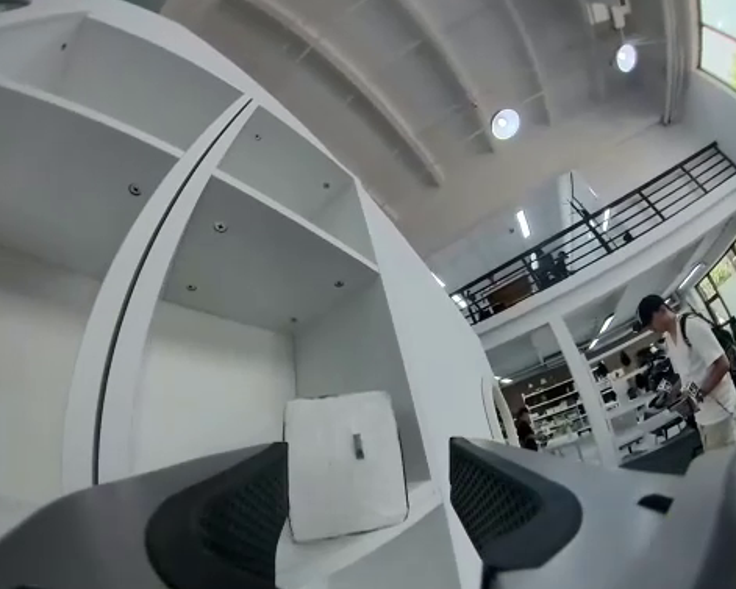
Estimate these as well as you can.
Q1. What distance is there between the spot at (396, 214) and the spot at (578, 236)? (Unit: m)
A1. 3.99 m

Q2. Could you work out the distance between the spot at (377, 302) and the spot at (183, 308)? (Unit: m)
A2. 0.31 m

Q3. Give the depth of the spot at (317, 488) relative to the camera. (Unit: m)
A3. 0.11 m

